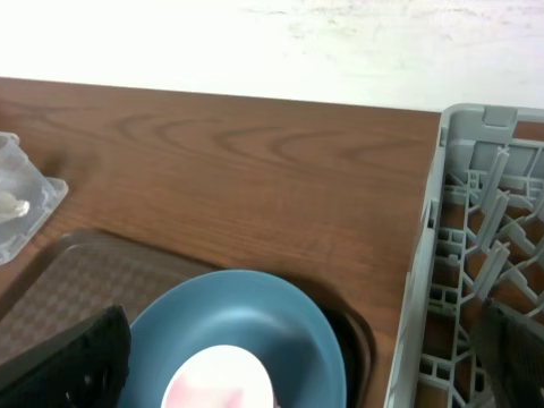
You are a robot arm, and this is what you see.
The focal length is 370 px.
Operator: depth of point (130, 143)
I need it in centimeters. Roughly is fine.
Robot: 60 centimeters
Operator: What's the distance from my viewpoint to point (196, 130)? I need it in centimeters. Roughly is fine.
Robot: 58 centimeters
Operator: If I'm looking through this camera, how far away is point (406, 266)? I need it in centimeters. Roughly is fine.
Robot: 37 centimeters
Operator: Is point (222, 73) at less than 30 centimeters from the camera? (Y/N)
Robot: N
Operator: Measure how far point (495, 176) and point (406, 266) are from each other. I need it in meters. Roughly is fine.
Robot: 0.13 meters
